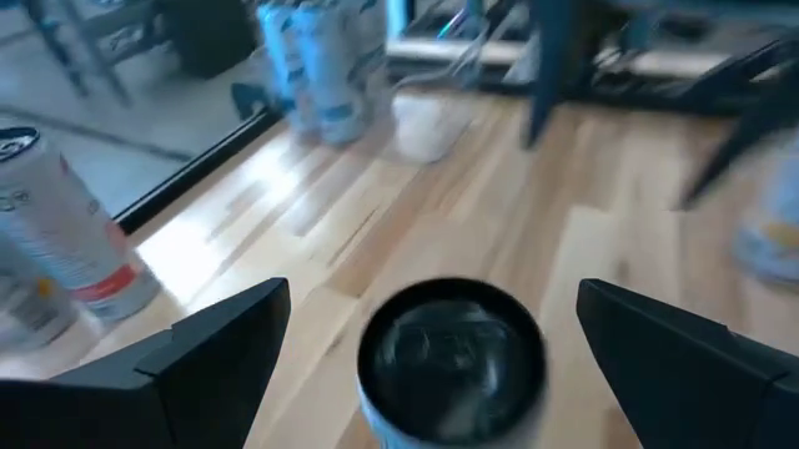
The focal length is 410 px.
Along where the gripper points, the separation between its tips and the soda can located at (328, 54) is 37.4 centimeters.
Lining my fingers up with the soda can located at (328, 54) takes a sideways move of 9.1 centimeters left.
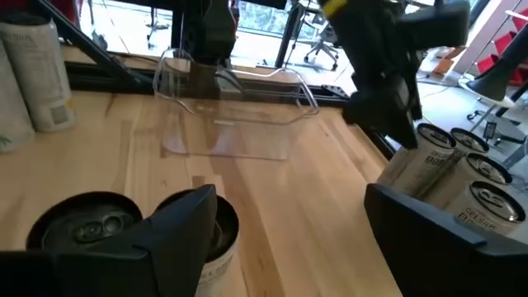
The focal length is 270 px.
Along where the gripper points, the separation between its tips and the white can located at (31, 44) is 23.8 centimeters.
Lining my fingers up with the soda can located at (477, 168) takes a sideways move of 24.4 centimeters right.
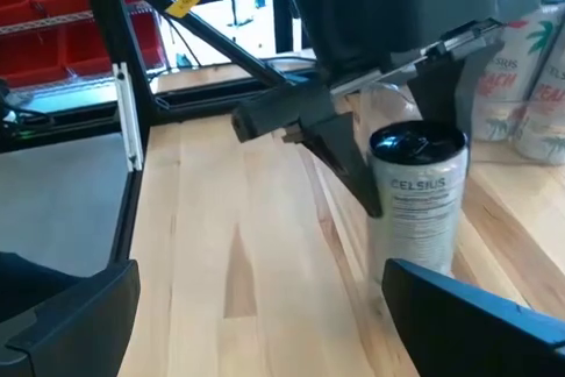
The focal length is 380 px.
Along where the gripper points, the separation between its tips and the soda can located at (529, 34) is 30.4 centimeters.
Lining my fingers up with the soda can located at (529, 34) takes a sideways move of 27.9 centimeters right.
